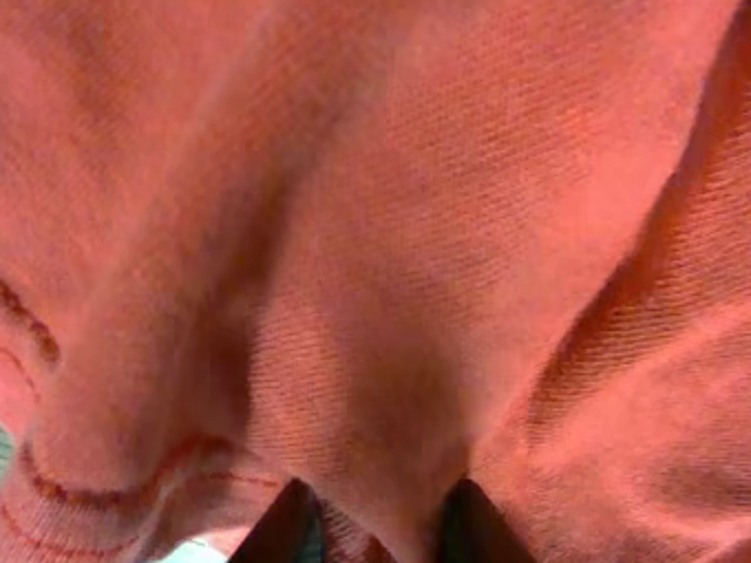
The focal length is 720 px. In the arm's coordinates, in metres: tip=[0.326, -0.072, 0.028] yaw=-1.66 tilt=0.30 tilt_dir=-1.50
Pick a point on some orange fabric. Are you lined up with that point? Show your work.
Orange fabric: at (369, 179)
Spot straight below the gripper: (381, 520)
Gap right in the image ≈ -0.003 m
Gap up in the image ≈ 0.049 m
Image right, in the arm's axes = (cos(yaw), sin(yaw)) = (cos(-1.66), sin(-1.66)) = (-0.089, -0.996)
Image up, in the arm's axes = (-sin(yaw), cos(yaw)) = (0.996, -0.089)
Move = gap right × image right + gap up × image up = -0.003 × (-0.089, -0.996) + 0.049 × (0.996, -0.089) = (0.049, -0.001) m
New position = tip + move = (0.326, -0.072) + (0.049, -0.001) = (0.375, -0.073) m
Length of the move = √(0.049² + (-0.001)²) = 0.049 m
Lined up (within 0.02 m)? 0.049 ≥ 0.02, so no
